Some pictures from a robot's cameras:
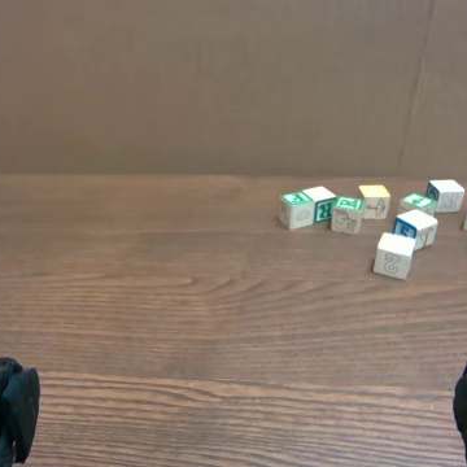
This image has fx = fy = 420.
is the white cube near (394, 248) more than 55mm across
no
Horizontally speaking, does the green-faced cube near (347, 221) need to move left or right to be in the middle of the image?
left
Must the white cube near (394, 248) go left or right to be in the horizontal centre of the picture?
left
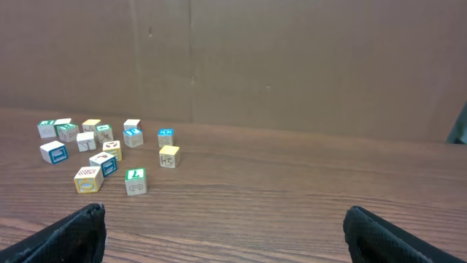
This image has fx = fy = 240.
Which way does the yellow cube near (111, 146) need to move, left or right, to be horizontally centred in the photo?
right
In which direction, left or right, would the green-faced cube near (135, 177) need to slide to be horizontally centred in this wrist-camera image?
right
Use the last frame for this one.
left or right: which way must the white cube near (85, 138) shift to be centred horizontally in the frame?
right
